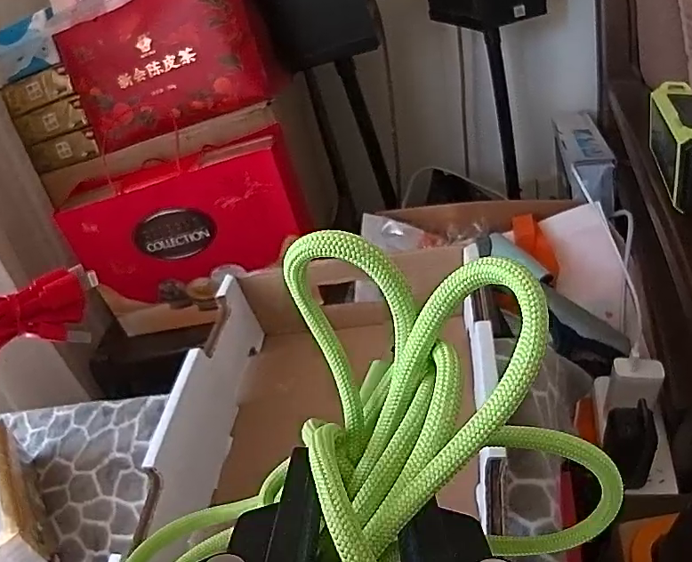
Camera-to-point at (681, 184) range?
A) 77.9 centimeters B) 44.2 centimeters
B)
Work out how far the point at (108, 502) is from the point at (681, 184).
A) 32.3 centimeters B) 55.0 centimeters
B)
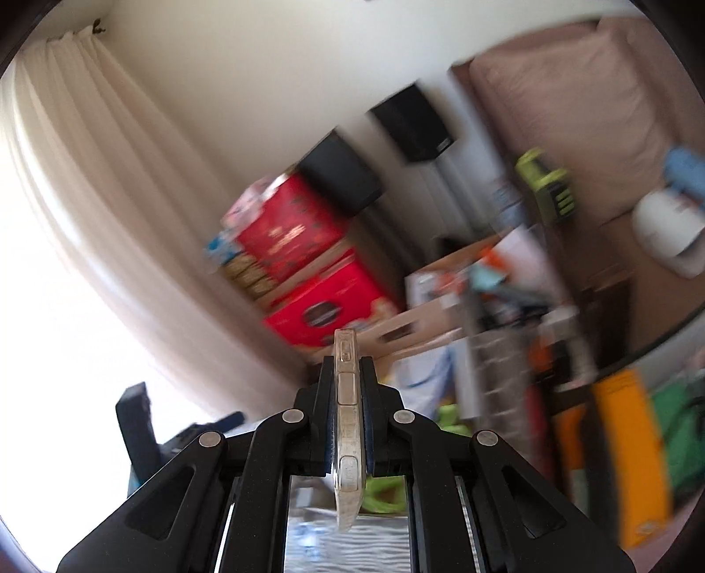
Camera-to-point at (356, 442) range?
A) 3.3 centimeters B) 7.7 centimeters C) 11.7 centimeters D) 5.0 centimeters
B)
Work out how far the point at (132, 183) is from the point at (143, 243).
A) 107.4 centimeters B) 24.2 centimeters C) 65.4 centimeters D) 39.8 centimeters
B)
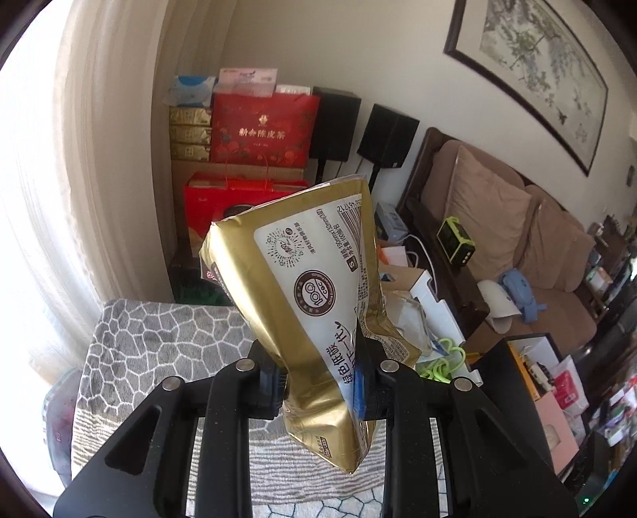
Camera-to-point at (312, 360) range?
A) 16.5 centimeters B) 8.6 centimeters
B)
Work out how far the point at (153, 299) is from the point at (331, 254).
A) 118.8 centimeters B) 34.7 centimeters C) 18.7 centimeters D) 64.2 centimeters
D)
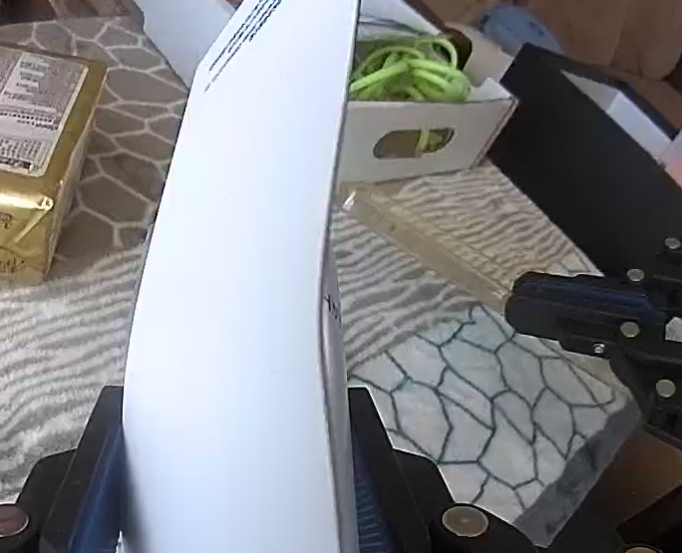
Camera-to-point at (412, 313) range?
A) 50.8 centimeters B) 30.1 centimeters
B)
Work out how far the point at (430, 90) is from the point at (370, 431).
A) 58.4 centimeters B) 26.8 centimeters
B)
